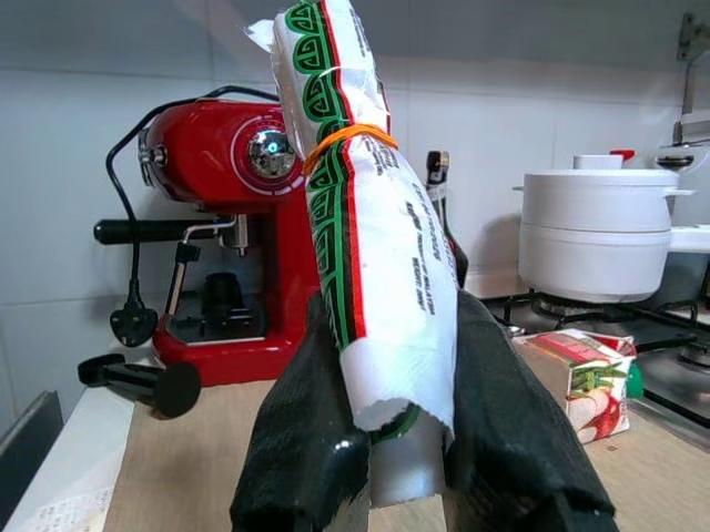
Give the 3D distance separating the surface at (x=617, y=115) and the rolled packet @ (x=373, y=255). ~0.935 m
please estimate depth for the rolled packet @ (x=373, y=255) ~0.064 m
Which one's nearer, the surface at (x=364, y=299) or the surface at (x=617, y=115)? the surface at (x=364, y=299)
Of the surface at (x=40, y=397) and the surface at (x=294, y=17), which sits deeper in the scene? the surface at (x=40, y=397)
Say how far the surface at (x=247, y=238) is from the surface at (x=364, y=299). ~0.453 m
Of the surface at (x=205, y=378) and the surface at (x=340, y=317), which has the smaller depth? the surface at (x=340, y=317)
